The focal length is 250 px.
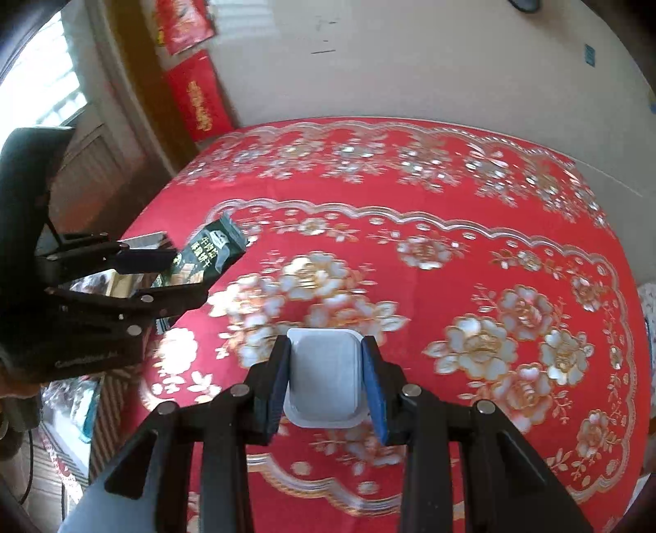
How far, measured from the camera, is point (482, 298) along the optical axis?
0.186 meters

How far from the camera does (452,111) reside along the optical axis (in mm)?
374

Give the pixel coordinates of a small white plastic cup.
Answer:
(322, 381)

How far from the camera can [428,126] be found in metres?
0.387

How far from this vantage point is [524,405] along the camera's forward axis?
0.127m

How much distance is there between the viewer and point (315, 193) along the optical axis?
303 millimetres

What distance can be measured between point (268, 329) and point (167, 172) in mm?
694

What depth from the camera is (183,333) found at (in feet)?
0.709

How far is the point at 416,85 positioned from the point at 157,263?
50.7 centimetres

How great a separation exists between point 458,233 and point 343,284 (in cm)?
13.1

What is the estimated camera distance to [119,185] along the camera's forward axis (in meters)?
0.475

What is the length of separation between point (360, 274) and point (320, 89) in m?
0.446

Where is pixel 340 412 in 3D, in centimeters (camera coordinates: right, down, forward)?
(0.7, 6.0, 10.0)

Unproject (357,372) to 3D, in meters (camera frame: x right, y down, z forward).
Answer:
(0.014, 0.042, 0.103)

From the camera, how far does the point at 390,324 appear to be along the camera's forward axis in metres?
0.191

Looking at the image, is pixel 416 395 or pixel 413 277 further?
pixel 413 277

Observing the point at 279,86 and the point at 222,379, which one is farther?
the point at 279,86

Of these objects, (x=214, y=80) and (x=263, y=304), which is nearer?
(x=263, y=304)
